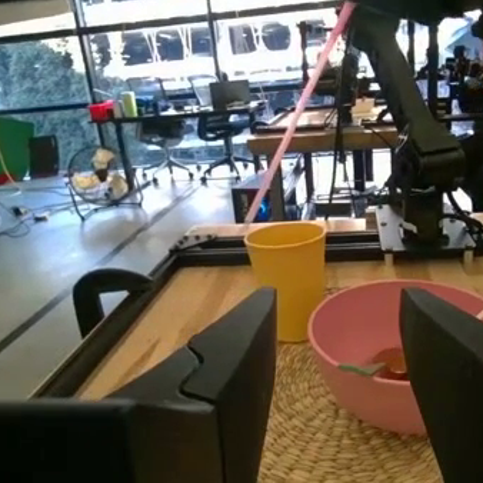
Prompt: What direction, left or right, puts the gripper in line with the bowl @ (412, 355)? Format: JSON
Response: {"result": "right"}

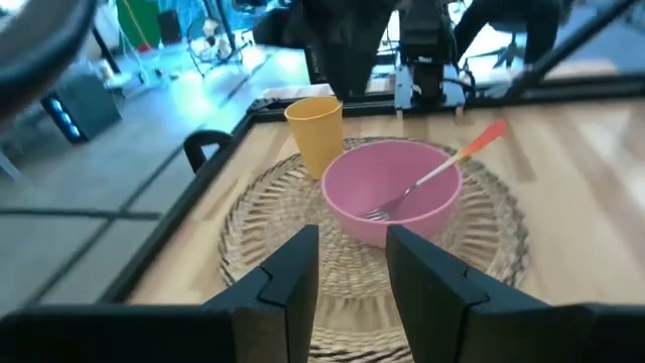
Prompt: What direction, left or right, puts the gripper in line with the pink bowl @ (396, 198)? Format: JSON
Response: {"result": "right"}

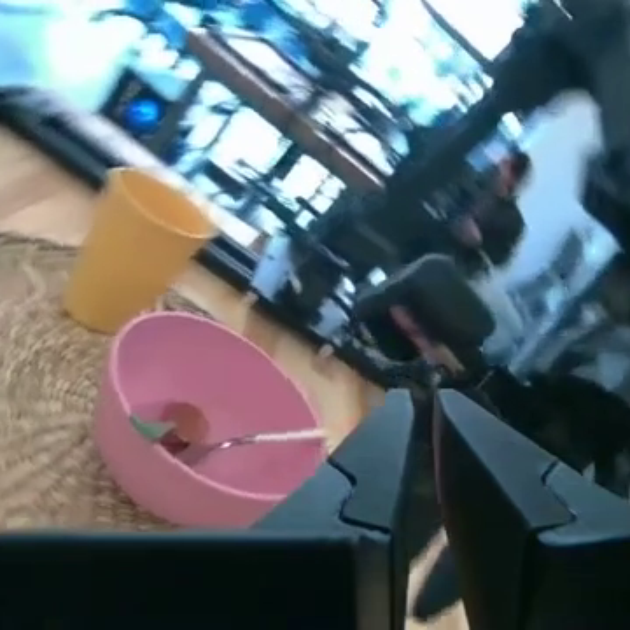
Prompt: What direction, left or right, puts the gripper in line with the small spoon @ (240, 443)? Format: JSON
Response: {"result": "left"}

